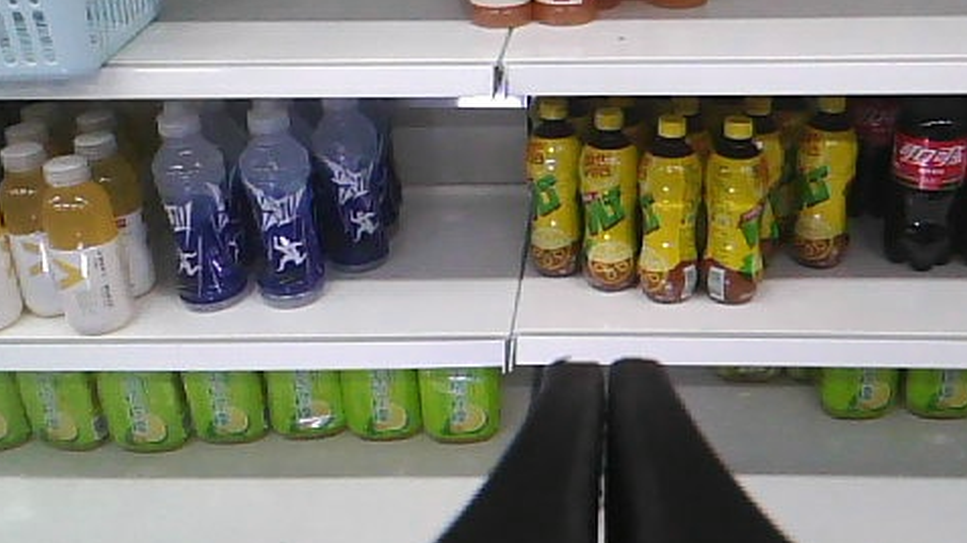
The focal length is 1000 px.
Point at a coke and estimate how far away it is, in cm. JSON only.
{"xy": [931, 142], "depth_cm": 107.4}
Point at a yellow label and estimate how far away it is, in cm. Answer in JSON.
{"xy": [828, 152], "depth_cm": 108.3}
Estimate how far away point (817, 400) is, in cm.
132.4
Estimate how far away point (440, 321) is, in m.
1.064
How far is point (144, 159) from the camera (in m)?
1.111
